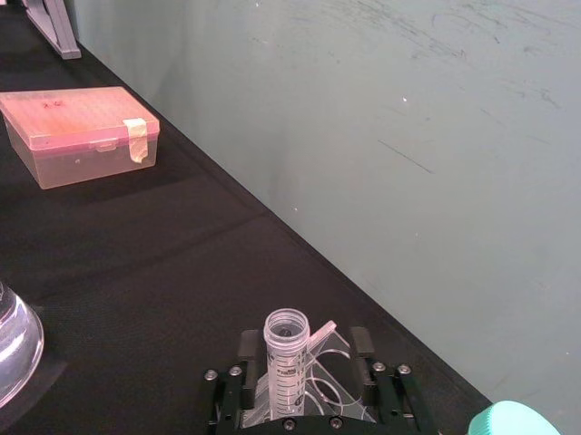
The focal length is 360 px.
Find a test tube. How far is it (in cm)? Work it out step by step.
Position in the image: (287, 333)
Endpoints: (267, 364), (305, 361)
Span in the image = √((305 − 267)² + (364 − 361)²) = 38 px
True span ≈ 1.7 cm
Depth = focal length × true span / span in the image = 360 × 1.7 / 38 = 16.1 cm
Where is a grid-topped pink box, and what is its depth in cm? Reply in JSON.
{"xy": [71, 135], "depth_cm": 30.6}
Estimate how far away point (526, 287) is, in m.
0.566
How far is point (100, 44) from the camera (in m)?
1.273
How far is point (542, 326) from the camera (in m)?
0.571
